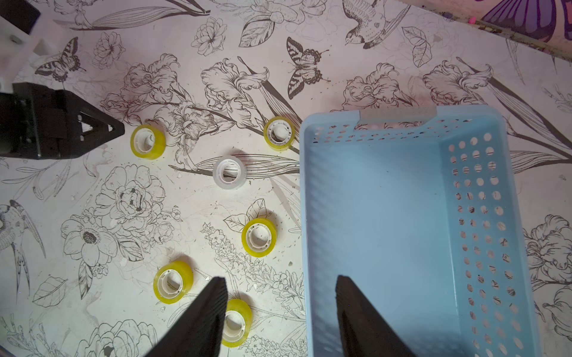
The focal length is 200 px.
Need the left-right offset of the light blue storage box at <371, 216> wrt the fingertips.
Right 0.126 meters.

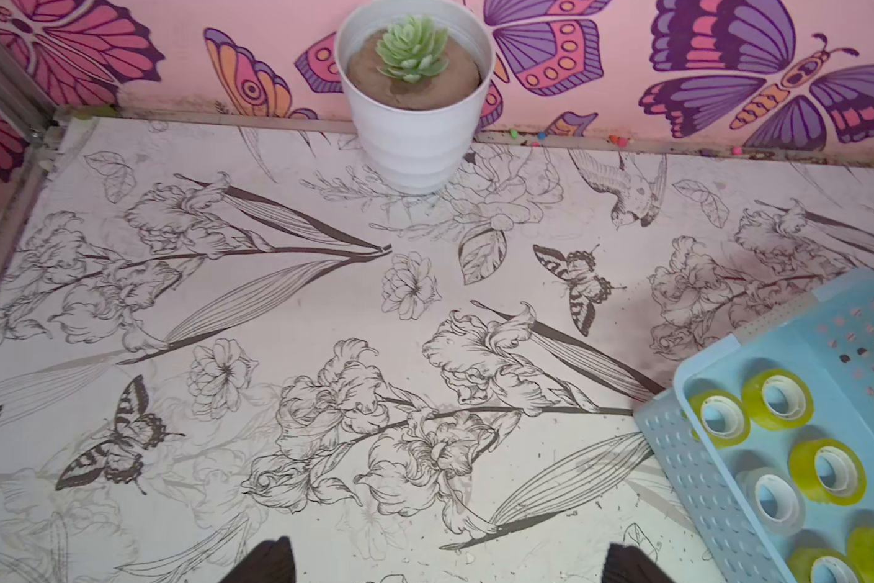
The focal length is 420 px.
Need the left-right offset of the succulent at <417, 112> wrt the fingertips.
Left 0.025 meters.

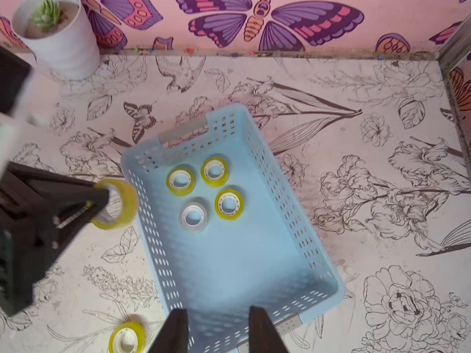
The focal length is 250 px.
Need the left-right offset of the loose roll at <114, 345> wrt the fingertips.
Left 0.148 meters.

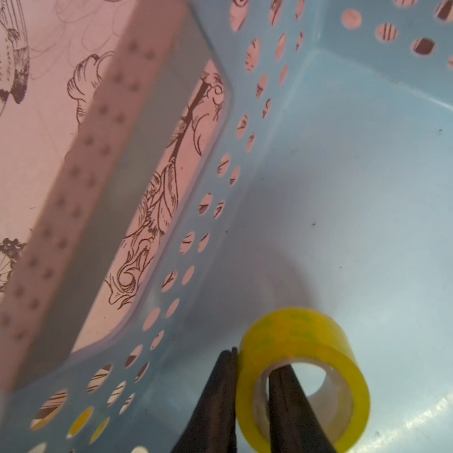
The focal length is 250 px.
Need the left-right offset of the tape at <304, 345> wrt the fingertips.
Right 0.015 meters.

